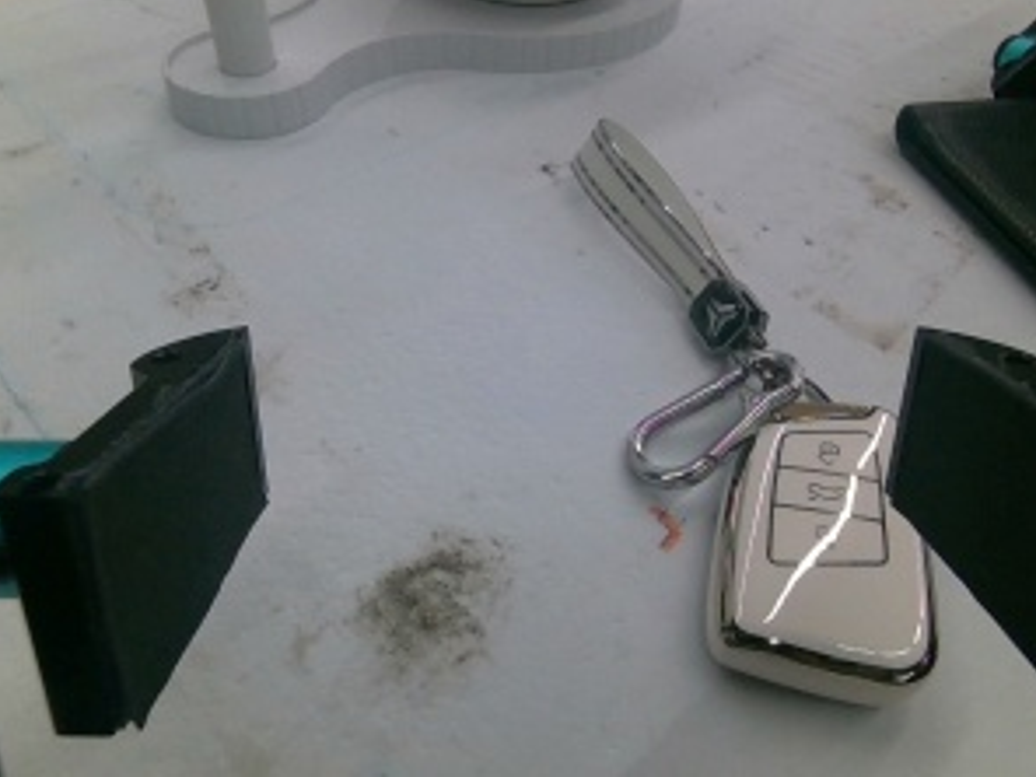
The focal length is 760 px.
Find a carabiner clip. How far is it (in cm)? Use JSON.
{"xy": [768, 376], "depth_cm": 18.1}
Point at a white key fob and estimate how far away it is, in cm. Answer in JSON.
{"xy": [820, 575], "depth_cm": 14.7}
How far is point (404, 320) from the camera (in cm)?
20.9
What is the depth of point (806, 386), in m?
0.19
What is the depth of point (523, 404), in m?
0.19
